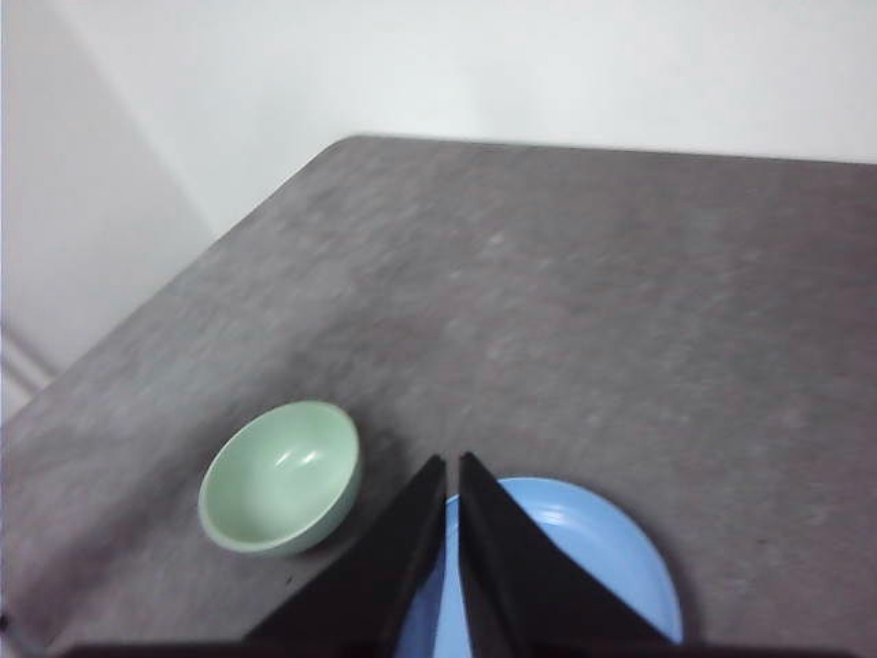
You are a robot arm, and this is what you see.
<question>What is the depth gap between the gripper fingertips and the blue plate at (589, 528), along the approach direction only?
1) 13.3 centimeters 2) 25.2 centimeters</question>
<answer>2</answer>
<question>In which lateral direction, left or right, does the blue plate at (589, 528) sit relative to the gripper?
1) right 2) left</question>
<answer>1</answer>
